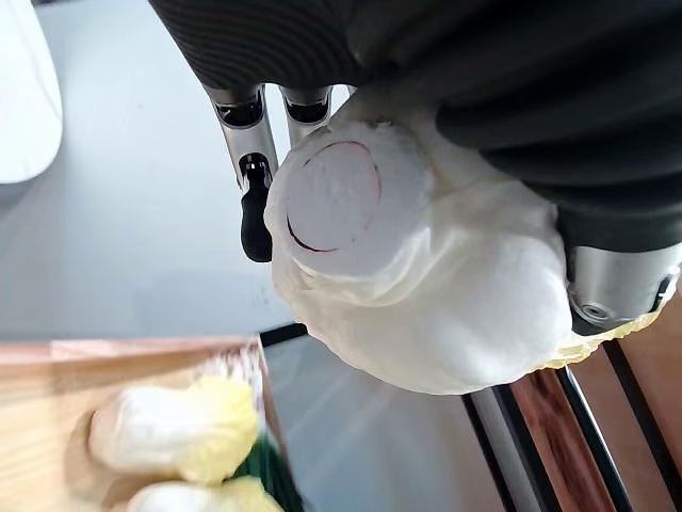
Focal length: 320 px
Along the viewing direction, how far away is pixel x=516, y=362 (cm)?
About 7.5 cm
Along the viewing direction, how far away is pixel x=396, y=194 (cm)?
About 7.3 cm
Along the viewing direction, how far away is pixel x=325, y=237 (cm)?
About 7.9 cm
